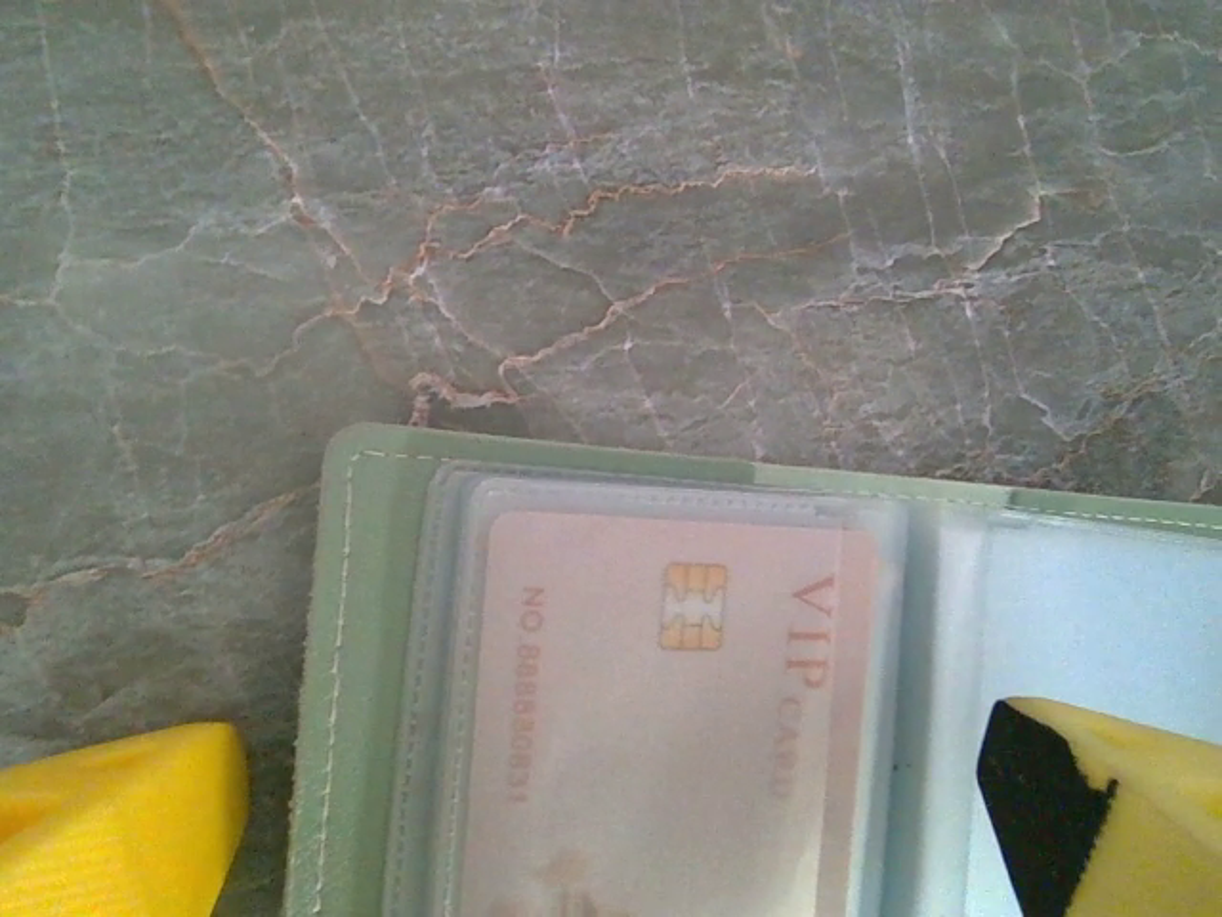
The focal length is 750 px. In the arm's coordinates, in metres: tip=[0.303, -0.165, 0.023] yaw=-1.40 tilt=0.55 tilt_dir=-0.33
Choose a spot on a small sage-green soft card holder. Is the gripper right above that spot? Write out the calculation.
Small sage-green soft card holder: at (617, 682)
Going straight down, the gripper lands at: (611, 738)
Error right in the picture ≈ 0.000 m
Error up in the picture ≈ 0.007 m
Picture right, in the arm's axes = (cos(yaw), sin(yaw)) = (cos(-1.40), sin(-1.40)) = (0.170, -0.985)
Picture up, in the arm's axes = (-sin(yaw), cos(yaw)) = (0.985, 0.170)
Move = error right · picture right + error up · picture up = 0.000 · (0.170, -0.985) + 0.007 · (0.985, 0.170) = (0.007, 0.001) m
Target = tip + move = (0.303, -0.165) + (0.007, 0.001) = (0.310, -0.164) m
Distance to move = √(0.007² + 0.001²) = 0.007 m
Lined up (within 0.02 m)? 0.007 < 0.02, so yes
